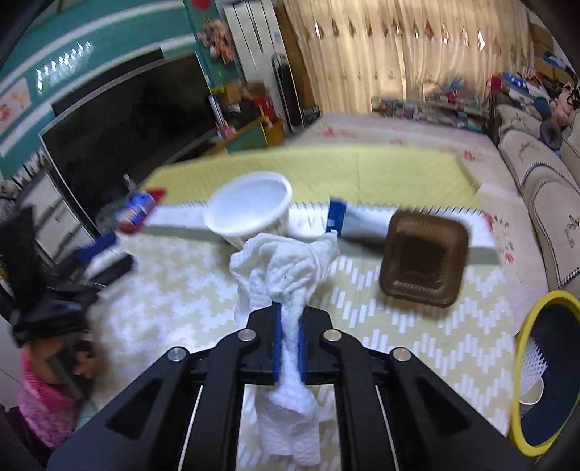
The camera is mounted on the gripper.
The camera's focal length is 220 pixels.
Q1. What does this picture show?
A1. A black gripper is over a table with a patterned covering, with a crumpled white item at its fingers and a few other objects around, in a cluttered room.

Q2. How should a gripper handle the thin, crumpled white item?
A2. Pinch a fold of it gently between the fingers and lift it slowly so it doesn't slip or tear.

Q3. What's the depth to the spot at pixel (121, 356)? Give it in cm.
A3. 18 cm

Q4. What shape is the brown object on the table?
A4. Square with rounded corners

Q5. What's nearer the camera in this picture, the point @ (250, 206) or the spot at pixel (176, 91)?
A5. The point @ (250, 206)

Q6. Work out which of the spot at pixel (206, 238) and the spot at pixel (270, 103) is closer to the camera.
A6. The spot at pixel (206, 238)

Q7. Determine whether the spot at pixel (133, 365) is located at a distance greater than 30 cm from the camera. Reply YES or NO.
A7. NO

